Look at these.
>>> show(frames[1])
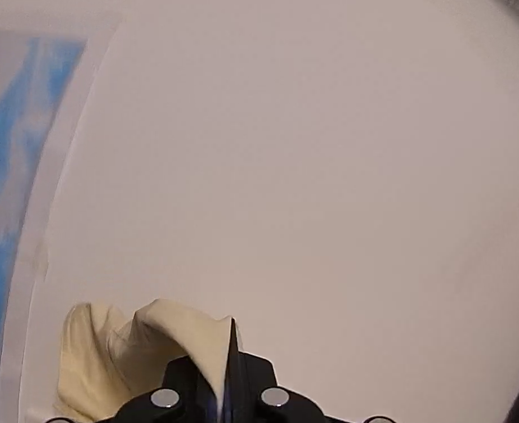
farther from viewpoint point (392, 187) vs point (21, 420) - Point (392, 187)
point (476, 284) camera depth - 510 millimeters
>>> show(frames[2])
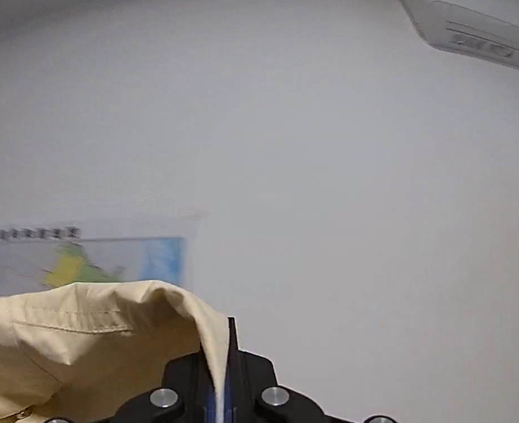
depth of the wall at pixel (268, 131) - 830 millimeters
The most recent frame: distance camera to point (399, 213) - 756 millimeters
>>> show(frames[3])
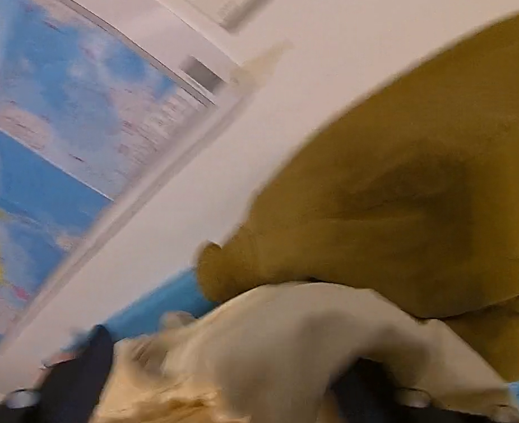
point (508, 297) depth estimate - 124 millimeters
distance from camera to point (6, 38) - 186 millimeters
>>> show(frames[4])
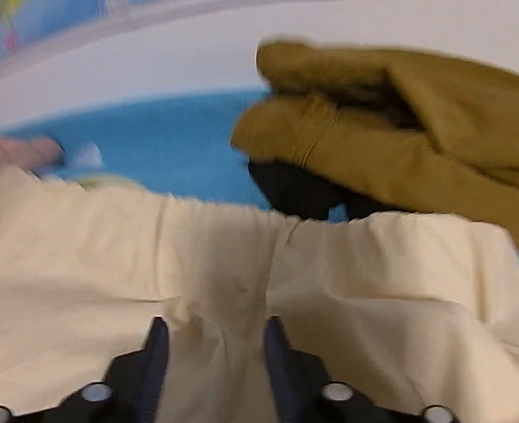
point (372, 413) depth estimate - 67 millimeters
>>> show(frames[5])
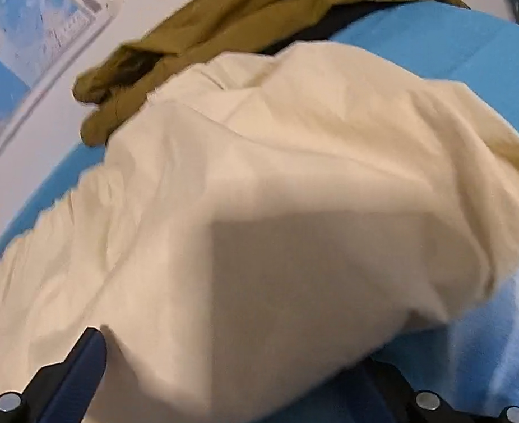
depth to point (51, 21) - 366 millimeters
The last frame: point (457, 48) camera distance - 199 millimeters
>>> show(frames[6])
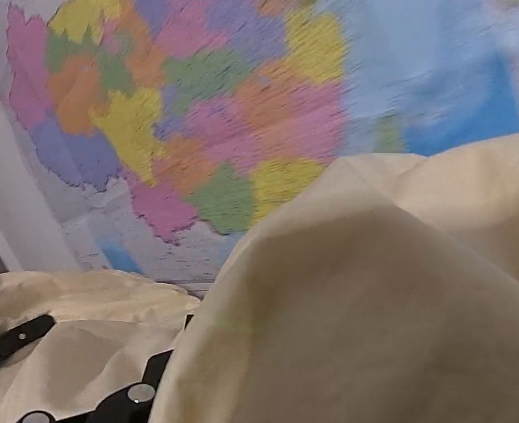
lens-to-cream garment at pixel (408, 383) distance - 73 millimeters
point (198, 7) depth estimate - 274 millimeters
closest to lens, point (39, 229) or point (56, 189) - Point (56, 189)
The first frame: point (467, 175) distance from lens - 526 millimeters
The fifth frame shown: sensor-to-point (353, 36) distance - 271 millimeters
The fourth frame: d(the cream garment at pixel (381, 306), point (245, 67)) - 306 millimeters
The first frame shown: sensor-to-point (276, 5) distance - 465 millimeters
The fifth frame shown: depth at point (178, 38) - 321 millimeters
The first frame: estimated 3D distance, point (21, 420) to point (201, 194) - 388 millimeters
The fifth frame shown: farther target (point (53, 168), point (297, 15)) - Point (53, 168)
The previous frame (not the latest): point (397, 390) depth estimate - 74 millimeters
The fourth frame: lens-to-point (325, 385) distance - 79 millimeters
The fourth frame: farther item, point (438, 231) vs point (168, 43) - Point (168, 43)
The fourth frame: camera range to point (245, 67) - 353 millimeters
